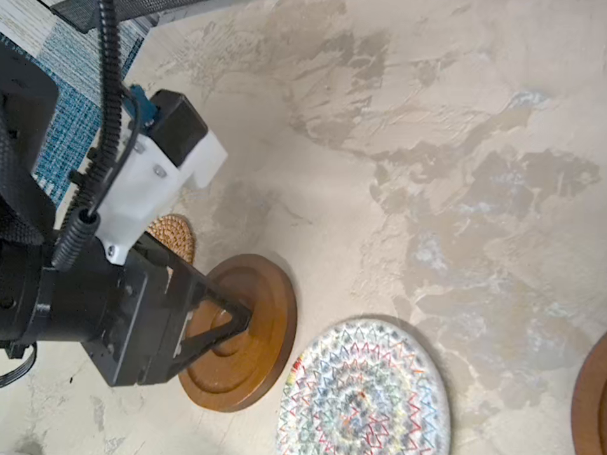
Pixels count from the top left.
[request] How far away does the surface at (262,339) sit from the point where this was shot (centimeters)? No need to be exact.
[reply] about 29 centimeters
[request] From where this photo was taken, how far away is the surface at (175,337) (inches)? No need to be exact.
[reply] about 9 inches
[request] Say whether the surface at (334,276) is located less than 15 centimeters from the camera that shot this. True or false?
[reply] false
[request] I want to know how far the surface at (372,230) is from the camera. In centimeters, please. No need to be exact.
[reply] about 29 centimeters
